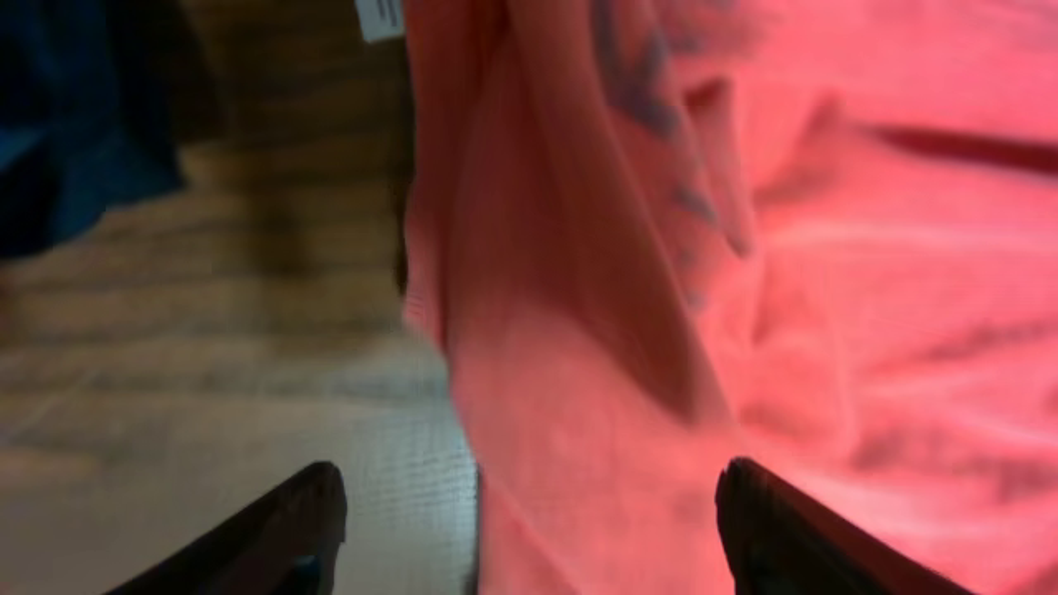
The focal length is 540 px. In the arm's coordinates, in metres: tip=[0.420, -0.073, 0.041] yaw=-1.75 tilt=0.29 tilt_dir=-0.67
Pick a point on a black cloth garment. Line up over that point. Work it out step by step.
Black cloth garment: at (86, 146)
Going straight down, the gripper lands at: (508, 403)
Gap right in the picture: about -0.073 m
Gap up in the picture: about 0.059 m
Picture right, in the arm's axes = (cos(yaw), sin(yaw)) = (cos(-1.75), sin(-1.75)) = (-0.178, -0.984)
Picture up, in the arm's axes = (-sin(yaw), cos(yaw)) = (0.984, -0.178)
Move = gap right * picture right + gap up * picture up = -0.073 * (-0.178, -0.984) + 0.059 * (0.984, -0.178) = (0.071, 0.061) m
Goal = tip + move = (0.420, -0.073) + (0.071, 0.061) = (0.491, -0.012) m
Distance to move = sqrt(0.071^2 + 0.061^2) = 0.094 m
Lined up to begin with (within 0.02 m)? 0.094 >= 0.02, so no
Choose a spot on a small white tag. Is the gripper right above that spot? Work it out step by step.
Small white tag: at (376, 30)
Going straight down, the gripper lands at: (508, 403)
Gap right in the picture: about -0.029 m
Gap up in the picture: about 0.086 m
Picture right, in the arm's axes = (cos(yaw), sin(yaw)) = (cos(-1.75), sin(-1.75)) = (-0.178, -0.984)
Picture up, in the arm's axes = (-sin(yaw), cos(yaw)) = (0.984, -0.178)
Move = gap right * picture right + gap up * picture up = -0.029 * (-0.178, -0.984) + 0.086 * (0.984, -0.178) = (0.090, 0.013) m
Goal = tip + move = (0.420, -0.073) + (0.090, 0.013) = (0.510, -0.060) m
Distance to move = sqrt(0.090^2 + 0.013^2) = 0.091 m
Lined up (within 0.02 m)? 0.091 >= 0.02, so no
